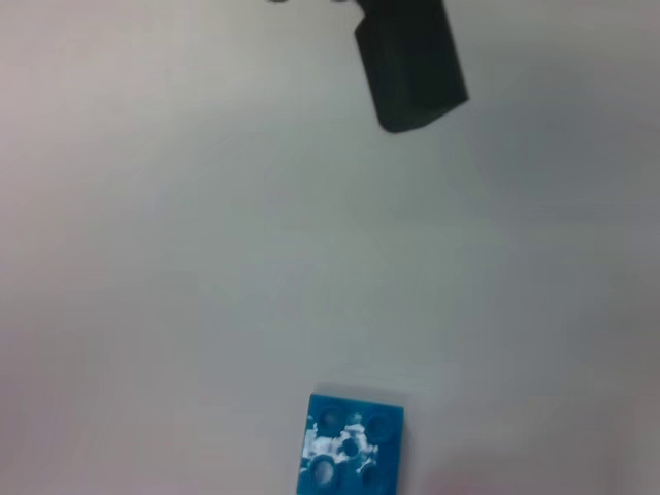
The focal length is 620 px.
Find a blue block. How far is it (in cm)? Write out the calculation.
Location: (351, 447)
Opposite edges: (304, 443), (401, 455)
Span in the image = sqrt((401 - 304)**2 + (455 - 443)**2) = 98 px
Real span ~ 3.1 cm
Depth = focal length * real span / span in the image = 620 * 3.1 / 98 = 19.6 cm
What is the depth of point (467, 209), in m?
0.233
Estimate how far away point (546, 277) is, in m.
0.224
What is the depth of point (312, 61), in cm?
25.5
